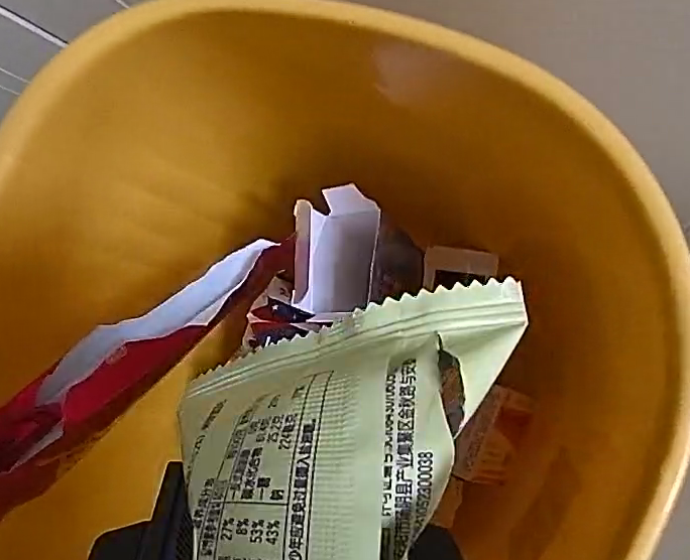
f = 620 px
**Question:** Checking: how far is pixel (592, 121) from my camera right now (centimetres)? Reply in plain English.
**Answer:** Looking through the camera, pixel (592, 121) is about 11.5 cm away.

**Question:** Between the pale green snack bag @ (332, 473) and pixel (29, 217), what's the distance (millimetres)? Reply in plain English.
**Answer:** distance from the pale green snack bag @ (332, 473) to pixel (29, 217) is roughly 157 mm

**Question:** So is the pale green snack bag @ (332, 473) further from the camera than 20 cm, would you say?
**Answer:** no

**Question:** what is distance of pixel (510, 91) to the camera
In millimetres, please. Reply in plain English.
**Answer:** Pixel (510, 91) lies at roughly 125 mm from the camera.

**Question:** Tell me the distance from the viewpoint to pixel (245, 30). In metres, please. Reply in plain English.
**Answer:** Seen from the camera, pixel (245, 30) lies at a depth of 0.154 m.

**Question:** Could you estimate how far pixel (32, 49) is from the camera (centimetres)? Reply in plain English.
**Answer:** The camera sees pixel (32, 49) at a depth of 26.3 cm.

